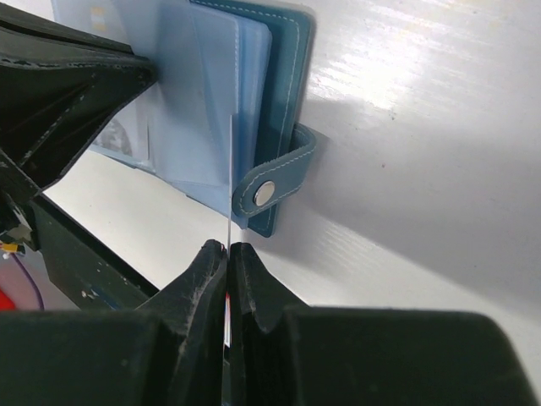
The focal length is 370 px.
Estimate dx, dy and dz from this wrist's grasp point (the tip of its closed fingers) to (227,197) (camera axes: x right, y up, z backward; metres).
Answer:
(-0.004, 0.020, -0.032)

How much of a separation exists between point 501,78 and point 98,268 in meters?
0.346

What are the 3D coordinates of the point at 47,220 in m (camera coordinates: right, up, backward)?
(-0.235, -0.018, -0.362)

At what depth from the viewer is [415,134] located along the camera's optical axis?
0.436 ft

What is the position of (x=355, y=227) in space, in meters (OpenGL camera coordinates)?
(0.037, -0.010, -0.164)

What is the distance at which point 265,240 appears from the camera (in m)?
0.198

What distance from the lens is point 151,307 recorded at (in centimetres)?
7.7

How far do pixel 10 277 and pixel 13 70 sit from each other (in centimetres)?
61.0

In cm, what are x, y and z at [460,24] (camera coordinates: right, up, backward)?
(5.5, 5.2, -11.2)

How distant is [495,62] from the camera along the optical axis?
112mm

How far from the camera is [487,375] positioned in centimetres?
3.2

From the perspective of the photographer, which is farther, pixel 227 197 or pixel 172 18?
pixel 227 197

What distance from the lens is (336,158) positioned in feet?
0.502

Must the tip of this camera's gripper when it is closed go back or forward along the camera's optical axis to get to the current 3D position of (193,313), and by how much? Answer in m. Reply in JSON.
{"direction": "back", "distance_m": 0.075}

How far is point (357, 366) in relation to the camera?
0.103ft

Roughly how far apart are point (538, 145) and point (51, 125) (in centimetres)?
17.3

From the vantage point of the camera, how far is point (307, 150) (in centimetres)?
14.1

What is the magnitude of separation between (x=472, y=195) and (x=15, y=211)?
17.0cm

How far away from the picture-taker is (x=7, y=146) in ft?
0.423

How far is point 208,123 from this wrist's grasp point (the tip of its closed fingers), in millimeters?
59

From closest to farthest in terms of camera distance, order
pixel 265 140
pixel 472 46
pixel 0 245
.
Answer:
pixel 472 46, pixel 265 140, pixel 0 245

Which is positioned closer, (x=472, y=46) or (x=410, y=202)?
(x=472, y=46)

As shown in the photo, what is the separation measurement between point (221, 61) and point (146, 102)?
0.198 ft

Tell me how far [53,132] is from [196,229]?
0.341ft

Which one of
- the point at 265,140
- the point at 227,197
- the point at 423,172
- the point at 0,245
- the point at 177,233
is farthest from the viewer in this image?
the point at 0,245

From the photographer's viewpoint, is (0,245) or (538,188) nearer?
(538,188)

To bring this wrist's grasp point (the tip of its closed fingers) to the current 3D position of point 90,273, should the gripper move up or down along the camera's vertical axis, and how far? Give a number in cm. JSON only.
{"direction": "down", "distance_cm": 5.6}
